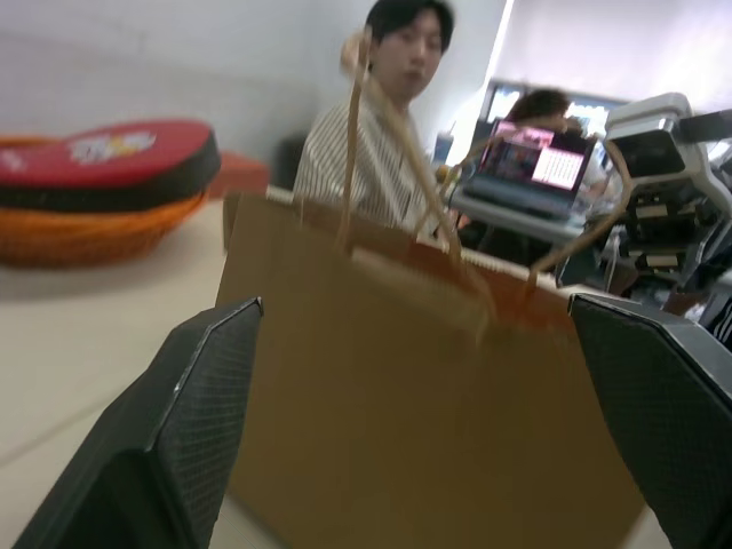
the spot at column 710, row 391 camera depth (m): 0.06
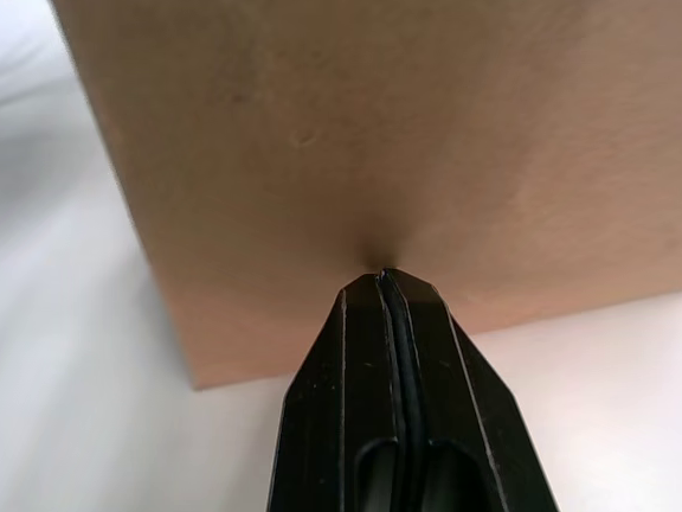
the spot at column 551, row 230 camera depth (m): 0.09
